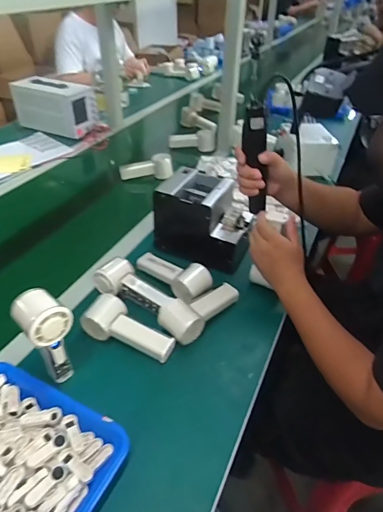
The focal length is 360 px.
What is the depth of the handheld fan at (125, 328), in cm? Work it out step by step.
Edge pixels: (89, 306), (165, 362)
Real span ≈ 15.5 cm
Apparent span = √((165 - 89)² + (362 - 306)²) = 94 px
Distance from the camera = focal length · real span / apparent span = 360 · 15.5 / 94 = 59.4 cm
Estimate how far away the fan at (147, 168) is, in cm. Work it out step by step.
Edge pixels: (119, 174), (172, 164)
Real span ≈ 15.6 cm
Apparent span = √((172 - 119)² + (174 - 164)²) = 54 px
Distance from the camera = focal length · real span / apparent span = 360 · 15.6 / 54 = 104.0 cm
